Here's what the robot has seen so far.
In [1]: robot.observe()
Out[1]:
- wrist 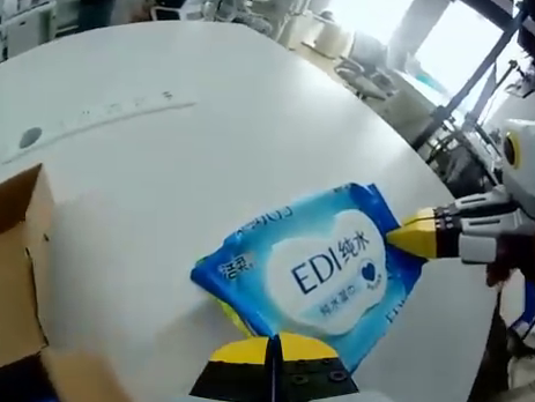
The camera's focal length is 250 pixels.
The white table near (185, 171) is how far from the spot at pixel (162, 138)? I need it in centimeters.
In the real scene, the spot at pixel (162, 138) and the white table near (185, 171) are separated by 5.9 centimetres, point to point.
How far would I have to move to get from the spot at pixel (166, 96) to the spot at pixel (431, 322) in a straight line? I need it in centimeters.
The real-world distance between the spot at pixel (166, 96) and the spot at pixel (431, 322) is approximately 46.6 centimetres.
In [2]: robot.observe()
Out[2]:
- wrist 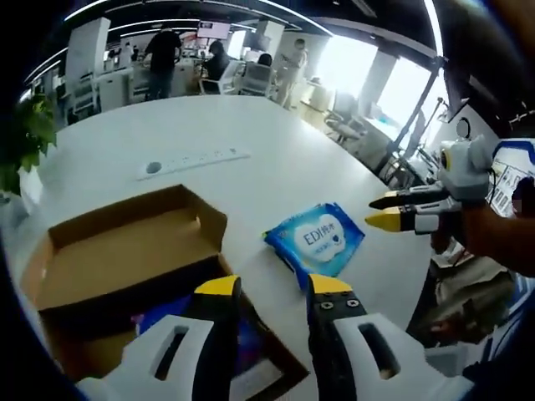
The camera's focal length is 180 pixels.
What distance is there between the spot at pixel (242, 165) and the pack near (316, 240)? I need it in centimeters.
The spot at pixel (242, 165) and the pack near (316, 240) are 25.4 centimetres apart.
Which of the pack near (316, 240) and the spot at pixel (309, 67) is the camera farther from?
Between the pack near (316, 240) and the spot at pixel (309, 67), the object deeper in the scene is the spot at pixel (309, 67).
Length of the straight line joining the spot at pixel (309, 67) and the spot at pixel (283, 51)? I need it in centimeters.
The estimated distance from the spot at pixel (283, 51) to the spot at pixel (309, 67) is 160.3 centimetres.
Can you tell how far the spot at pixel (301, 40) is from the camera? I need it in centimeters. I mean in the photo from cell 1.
From the look of it, the spot at pixel (301, 40) is 344.9 centimetres from the camera.
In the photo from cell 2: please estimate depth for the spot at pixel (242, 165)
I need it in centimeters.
The distance from the camera to the spot at pixel (242, 165) comes out to 41.9 centimetres.
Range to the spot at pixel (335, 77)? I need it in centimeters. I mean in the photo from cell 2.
The distance between the lens and the spot at pixel (335, 77) is 357.3 centimetres.
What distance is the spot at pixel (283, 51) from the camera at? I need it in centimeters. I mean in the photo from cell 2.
In camera coordinates, the spot at pixel (283, 51) has a depth of 244.2 centimetres.
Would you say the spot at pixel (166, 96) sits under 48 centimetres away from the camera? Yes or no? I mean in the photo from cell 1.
Yes
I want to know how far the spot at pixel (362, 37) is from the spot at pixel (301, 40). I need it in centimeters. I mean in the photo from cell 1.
The spot at pixel (362, 37) and the spot at pixel (301, 40) sit about 181.7 centimetres from each other.
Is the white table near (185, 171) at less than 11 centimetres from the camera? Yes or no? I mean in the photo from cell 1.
No
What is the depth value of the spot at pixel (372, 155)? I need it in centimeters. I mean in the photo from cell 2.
The z-distance from the camera to the spot at pixel (372, 155) is 202.0 centimetres.
